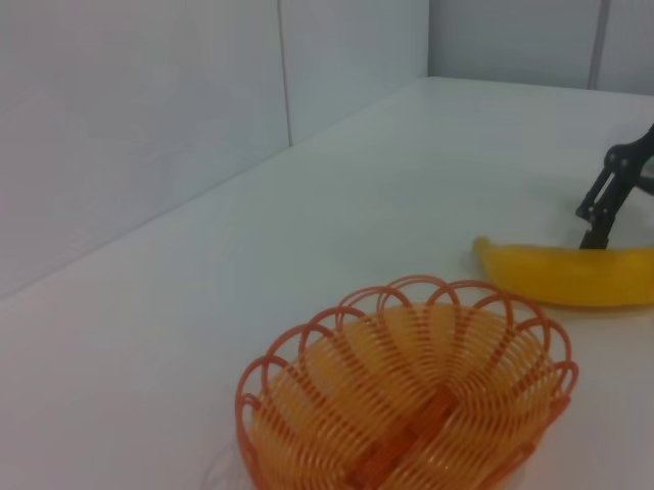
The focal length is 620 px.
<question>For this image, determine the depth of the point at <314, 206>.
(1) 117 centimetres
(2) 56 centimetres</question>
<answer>(2)</answer>
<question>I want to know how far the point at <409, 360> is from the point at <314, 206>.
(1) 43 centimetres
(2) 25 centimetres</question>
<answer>(2)</answer>
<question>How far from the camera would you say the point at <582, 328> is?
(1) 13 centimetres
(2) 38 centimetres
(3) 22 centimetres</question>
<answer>(2)</answer>
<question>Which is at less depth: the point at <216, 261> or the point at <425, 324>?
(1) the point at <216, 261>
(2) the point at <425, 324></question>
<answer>(2)</answer>
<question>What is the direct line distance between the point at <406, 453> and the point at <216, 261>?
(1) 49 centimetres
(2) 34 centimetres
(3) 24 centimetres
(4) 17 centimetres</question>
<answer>(3)</answer>
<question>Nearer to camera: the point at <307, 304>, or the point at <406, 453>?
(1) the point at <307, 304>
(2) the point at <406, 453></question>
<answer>(2)</answer>
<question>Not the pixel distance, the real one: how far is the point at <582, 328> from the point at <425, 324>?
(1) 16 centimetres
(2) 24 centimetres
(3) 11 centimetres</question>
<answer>(3)</answer>
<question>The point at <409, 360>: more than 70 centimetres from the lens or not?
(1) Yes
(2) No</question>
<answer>(2)</answer>
